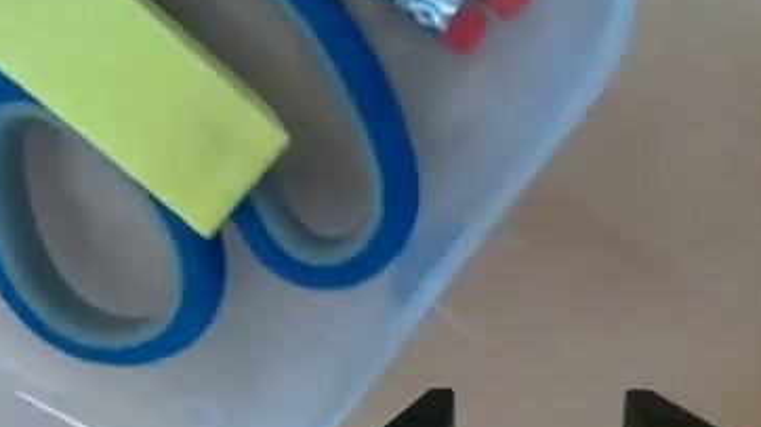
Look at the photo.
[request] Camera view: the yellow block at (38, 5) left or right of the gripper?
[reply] Left.
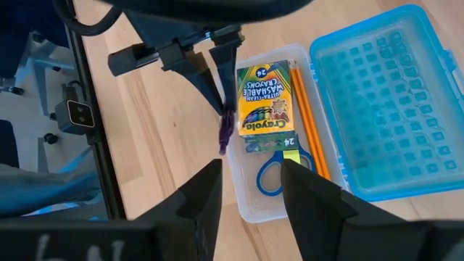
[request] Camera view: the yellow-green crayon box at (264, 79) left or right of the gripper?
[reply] Right.
